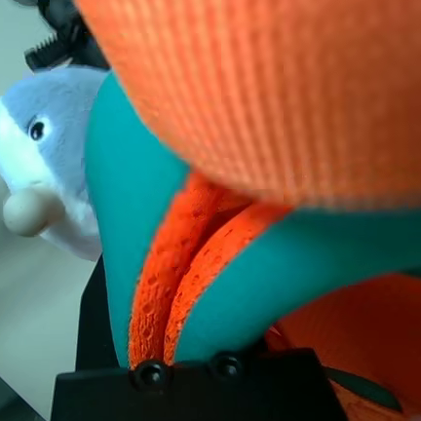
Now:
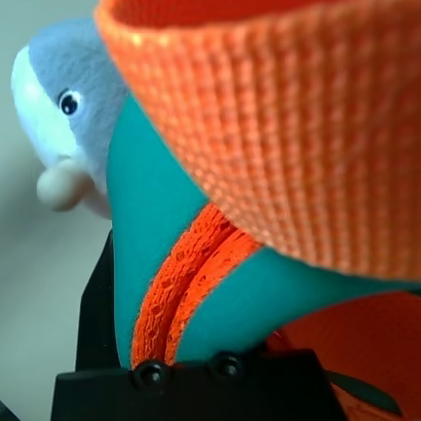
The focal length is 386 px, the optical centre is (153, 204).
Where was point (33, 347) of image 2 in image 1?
[40, 338]
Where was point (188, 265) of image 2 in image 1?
moved
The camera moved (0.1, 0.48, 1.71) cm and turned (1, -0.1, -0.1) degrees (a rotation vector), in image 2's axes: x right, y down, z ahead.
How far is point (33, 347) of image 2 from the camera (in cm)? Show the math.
In image 1: (40, 338)
Lens distortion: small
Corrected for the turn = (40, 338) rotated by (-1, 0.1, 0.1) degrees = (40, 345)
Disparity in x = 40 - 33 = 7 px, too small to triangulate
Estimated depth ≈ 30.8 cm
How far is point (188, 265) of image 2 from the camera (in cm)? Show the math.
In image 1: it moved, so can't triangulate
Estimated depth ≈ 6.7 cm
